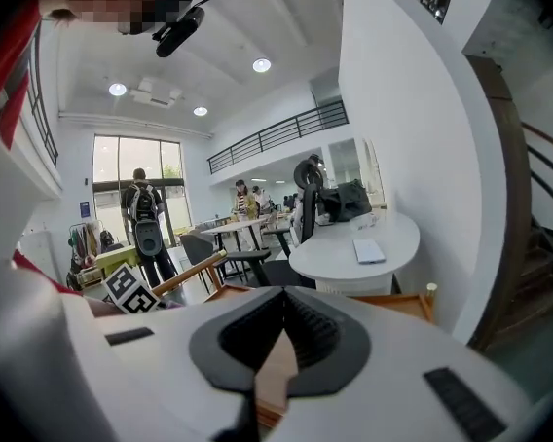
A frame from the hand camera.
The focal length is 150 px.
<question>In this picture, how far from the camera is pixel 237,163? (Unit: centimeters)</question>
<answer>491</answer>
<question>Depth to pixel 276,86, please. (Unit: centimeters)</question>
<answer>369</answer>
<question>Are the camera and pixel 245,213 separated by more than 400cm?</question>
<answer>No.</answer>
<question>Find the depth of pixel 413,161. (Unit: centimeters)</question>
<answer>51</answer>
